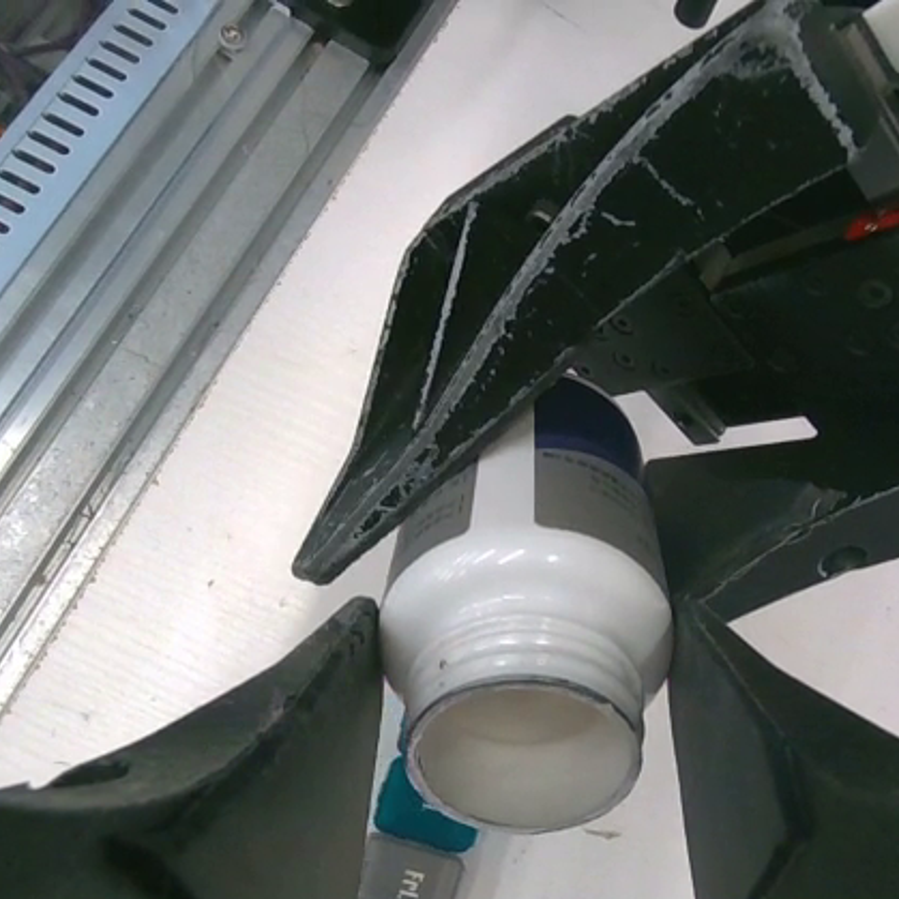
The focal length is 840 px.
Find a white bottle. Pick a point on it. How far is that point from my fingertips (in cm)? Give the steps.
Where the fingertips would meet: pixel (529, 620), depth: about 14.9 cm
White bottle: pixel (526, 612), depth: about 12.3 cm
Forward = object depth - fingertip depth = 12.3 - 14.9 = -2.6 cm
Right of the fingertips: about 0.0 cm
Down from the fingertips: about -0.4 cm
Straight-line distance = sqrt(forward^2 + right^2 + down^2) = sqrt((-2.6)^2 + 0.0^2 + (-0.4)^2) = 2.6 cm
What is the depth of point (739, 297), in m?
0.154
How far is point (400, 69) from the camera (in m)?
0.405
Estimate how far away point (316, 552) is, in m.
0.157
